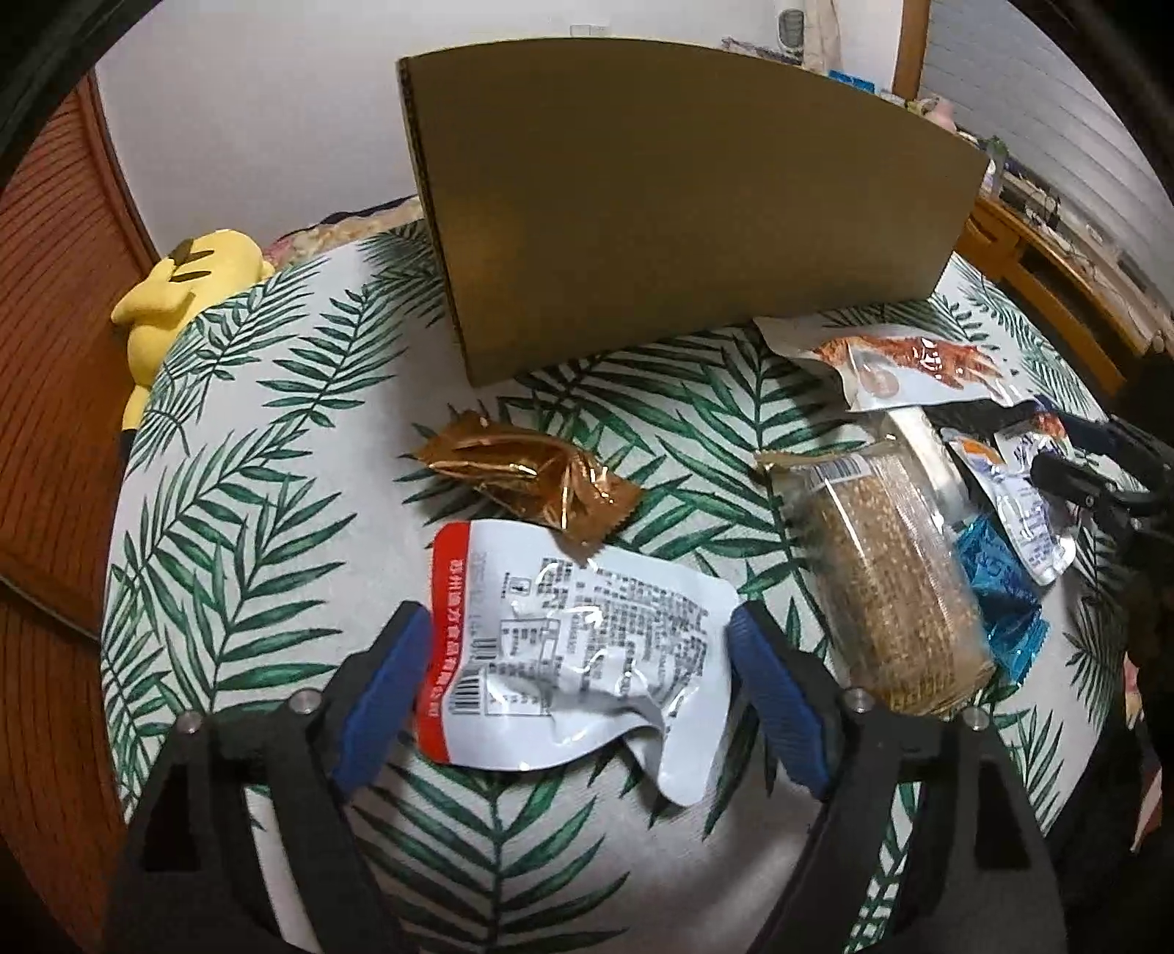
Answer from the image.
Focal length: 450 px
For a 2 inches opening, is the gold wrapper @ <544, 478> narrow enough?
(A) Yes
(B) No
(A)
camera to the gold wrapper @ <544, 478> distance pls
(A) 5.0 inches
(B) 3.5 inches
(A)
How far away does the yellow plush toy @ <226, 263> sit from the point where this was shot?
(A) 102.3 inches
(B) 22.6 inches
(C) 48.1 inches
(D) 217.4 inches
(B)
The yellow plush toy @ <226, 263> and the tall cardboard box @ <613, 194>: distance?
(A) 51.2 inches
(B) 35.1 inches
(B)
